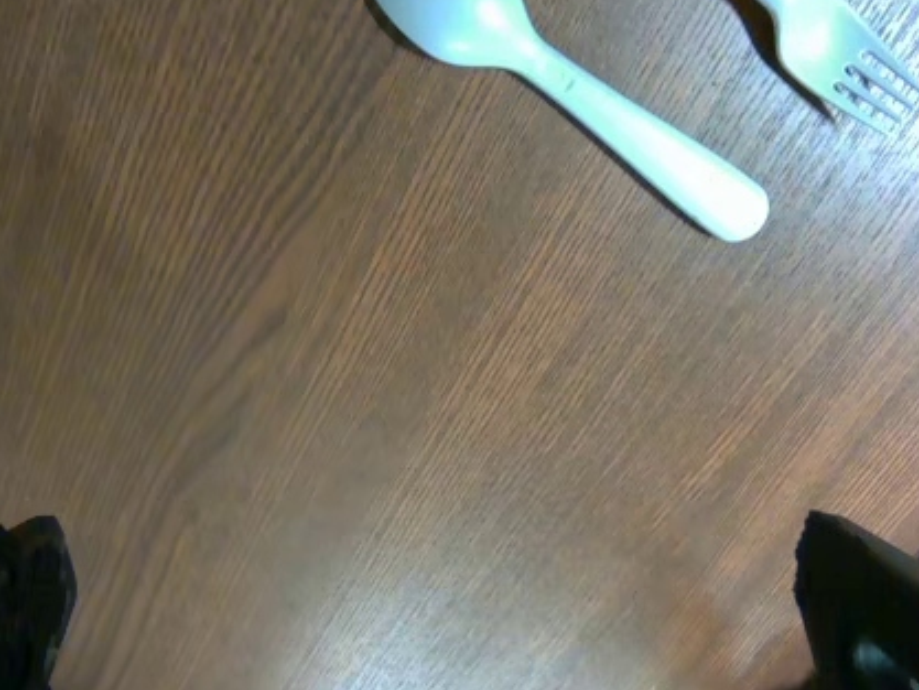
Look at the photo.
Q: In a 180-degree rotated copy of this photo, is the gripper to the right of the white fork at (796, 12)?
A: Yes.
Q: Someone named the side of the white fork at (796, 12) that the white spoon at (567, 65) is on and got it wrong. Which side did they name, left or right?
A: Right.
